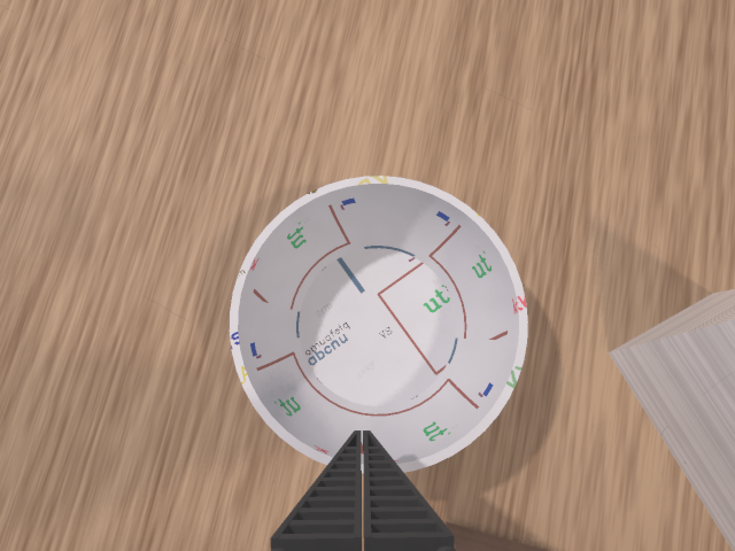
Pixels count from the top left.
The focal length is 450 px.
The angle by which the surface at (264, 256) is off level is 81 deg.
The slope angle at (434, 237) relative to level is 67 deg.
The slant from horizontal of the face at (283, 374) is 67 deg.
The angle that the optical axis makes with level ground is 80 deg.
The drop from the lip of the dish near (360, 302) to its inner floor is 0.048m.
